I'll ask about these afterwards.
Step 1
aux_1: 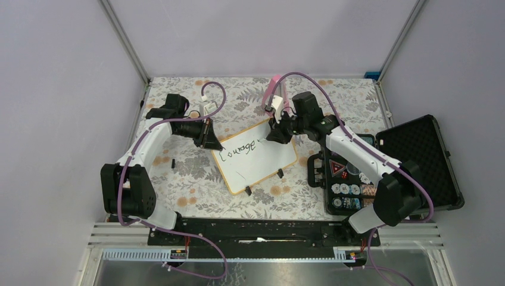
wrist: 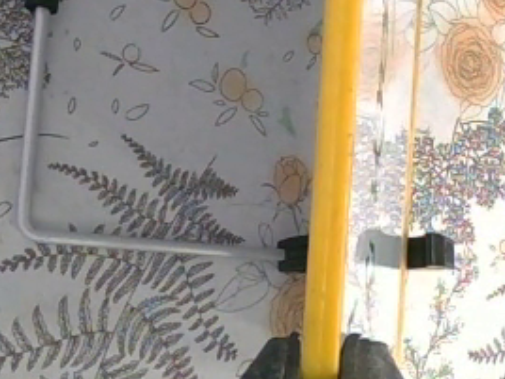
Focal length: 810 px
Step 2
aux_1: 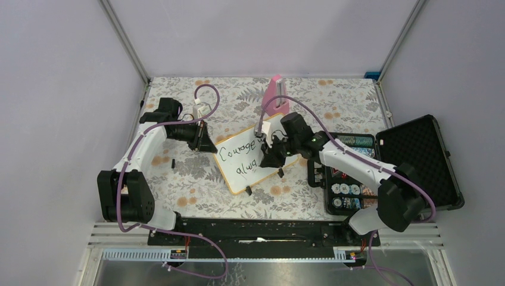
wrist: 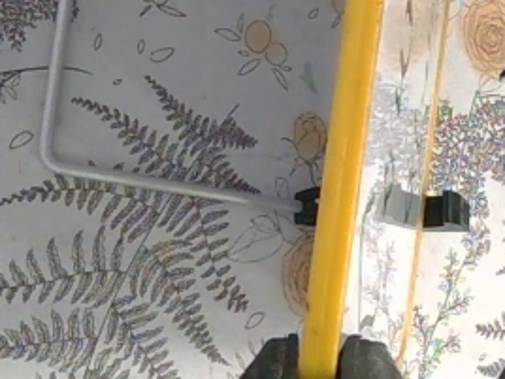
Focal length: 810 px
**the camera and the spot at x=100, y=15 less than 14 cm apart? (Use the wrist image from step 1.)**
no

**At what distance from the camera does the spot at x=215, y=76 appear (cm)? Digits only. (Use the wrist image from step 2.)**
31.3

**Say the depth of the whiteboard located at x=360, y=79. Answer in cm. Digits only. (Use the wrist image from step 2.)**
12.6

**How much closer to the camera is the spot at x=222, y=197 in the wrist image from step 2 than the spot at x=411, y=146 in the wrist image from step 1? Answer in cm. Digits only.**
4.8

